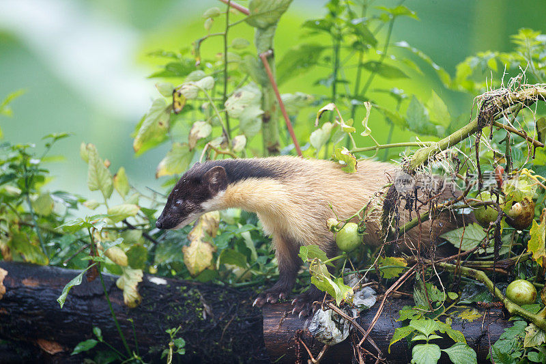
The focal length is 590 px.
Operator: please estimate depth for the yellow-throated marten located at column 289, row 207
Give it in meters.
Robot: 1.111 meters
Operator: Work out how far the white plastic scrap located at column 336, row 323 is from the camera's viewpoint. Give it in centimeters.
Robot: 97.5 centimeters
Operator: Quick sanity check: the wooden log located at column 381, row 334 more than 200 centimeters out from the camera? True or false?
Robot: false
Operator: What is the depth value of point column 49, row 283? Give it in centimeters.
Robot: 117.2 centimeters
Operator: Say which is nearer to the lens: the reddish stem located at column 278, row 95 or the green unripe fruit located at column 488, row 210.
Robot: the green unripe fruit
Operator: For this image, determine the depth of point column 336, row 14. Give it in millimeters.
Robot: 1460 millimeters
